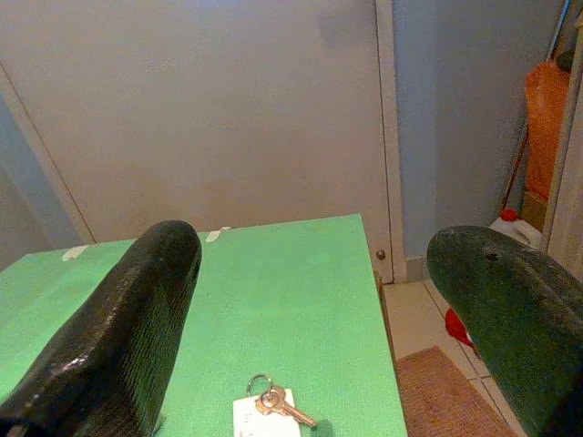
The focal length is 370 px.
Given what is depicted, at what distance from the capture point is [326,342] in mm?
354

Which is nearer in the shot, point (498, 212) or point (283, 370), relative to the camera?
point (283, 370)

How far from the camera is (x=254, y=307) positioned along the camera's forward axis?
1.381ft

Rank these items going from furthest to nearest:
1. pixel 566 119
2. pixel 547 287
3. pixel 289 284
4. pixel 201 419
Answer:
pixel 566 119
pixel 289 284
pixel 201 419
pixel 547 287

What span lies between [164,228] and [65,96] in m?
1.022

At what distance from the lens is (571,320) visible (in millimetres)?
60

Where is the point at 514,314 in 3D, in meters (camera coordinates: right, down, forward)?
(0.044, 0.019, 0.072)

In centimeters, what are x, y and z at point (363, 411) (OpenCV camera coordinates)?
(5.7, 15.1, 28.3)

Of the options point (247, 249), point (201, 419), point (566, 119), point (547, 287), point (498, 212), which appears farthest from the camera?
point (498, 212)

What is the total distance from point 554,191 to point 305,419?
26.77 inches

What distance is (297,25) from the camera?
2.788 feet

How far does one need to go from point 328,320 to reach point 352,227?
19.9 cm

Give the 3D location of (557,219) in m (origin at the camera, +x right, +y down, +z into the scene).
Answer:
(0.518, 0.009, 0.708)

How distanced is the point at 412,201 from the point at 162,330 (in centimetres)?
102.3

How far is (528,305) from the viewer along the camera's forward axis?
68 mm

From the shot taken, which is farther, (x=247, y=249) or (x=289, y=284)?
(x=247, y=249)

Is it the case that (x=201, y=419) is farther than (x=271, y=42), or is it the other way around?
(x=271, y=42)

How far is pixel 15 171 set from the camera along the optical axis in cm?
99.7

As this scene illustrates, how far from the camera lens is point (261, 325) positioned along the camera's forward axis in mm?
392

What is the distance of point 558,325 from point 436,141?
3.215 ft

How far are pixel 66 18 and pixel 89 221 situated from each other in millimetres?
518

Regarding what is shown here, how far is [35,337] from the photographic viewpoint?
0.444 metres

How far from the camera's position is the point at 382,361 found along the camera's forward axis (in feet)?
1.060
